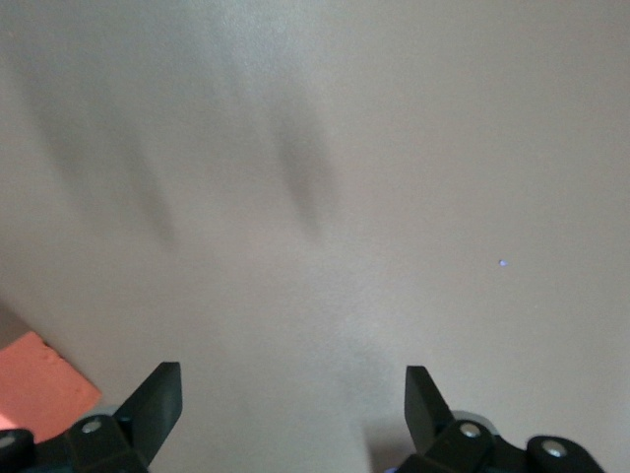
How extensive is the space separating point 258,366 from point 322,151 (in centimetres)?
15.4

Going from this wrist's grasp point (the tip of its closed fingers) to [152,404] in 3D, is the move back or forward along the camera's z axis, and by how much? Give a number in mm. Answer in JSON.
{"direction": "back", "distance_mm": 41}

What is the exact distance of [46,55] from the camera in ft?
0.715

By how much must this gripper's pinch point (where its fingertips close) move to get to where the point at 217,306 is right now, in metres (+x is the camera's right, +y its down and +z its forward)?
(-0.058, -0.018, 0.093)

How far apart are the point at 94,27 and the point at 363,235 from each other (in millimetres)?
203

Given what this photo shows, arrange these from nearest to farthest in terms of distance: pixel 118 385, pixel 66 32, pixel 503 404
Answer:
pixel 66 32, pixel 118 385, pixel 503 404

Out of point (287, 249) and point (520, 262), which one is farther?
point (520, 262)

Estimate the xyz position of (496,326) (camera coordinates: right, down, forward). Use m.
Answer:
(0.133, 0.064, 0.283)

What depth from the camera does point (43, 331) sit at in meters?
0.248

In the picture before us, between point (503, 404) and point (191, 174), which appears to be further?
point (503, 404)

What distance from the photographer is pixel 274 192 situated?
0.809ft

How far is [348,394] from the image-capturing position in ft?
0.919

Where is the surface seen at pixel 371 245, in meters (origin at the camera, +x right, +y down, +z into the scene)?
(0.036, 0.003, 0.260)

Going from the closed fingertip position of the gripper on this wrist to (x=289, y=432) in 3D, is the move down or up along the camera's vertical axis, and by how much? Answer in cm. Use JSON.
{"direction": "down", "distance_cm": 7.9}

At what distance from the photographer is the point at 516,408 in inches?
11.74

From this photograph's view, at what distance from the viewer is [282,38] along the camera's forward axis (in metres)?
0.230

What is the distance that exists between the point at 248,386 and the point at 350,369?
2.92 inches

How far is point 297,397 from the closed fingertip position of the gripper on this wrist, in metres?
0.123

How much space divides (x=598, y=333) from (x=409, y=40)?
10.23 inches

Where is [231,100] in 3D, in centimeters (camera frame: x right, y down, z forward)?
(-5.3, -8.6, 23.3)

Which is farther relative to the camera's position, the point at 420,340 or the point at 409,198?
the point at 420,340

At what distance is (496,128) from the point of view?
0.834 feet

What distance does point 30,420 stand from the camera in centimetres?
21.8

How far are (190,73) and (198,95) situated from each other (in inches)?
0.51

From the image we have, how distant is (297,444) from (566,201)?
26.4cm

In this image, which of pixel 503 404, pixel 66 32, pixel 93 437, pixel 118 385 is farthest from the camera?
pixel 503 404

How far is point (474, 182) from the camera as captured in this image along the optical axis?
26.0 centimetres
